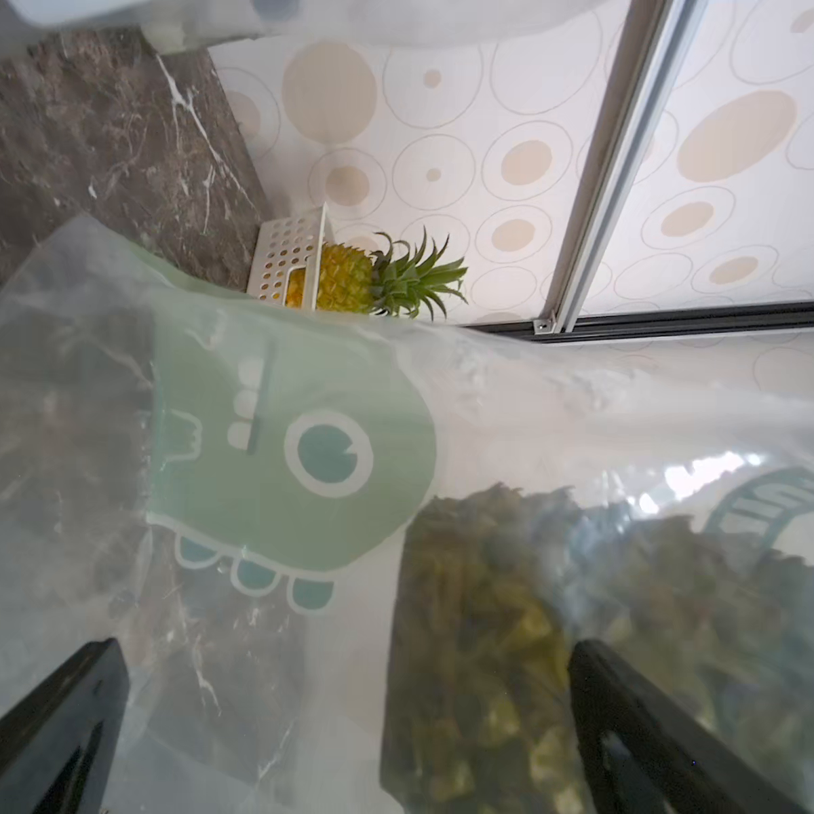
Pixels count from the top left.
Q: In this image, how far are the gripper's fingertips from the pineapple (cm)? Return JSON.
A: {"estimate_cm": 43.3}
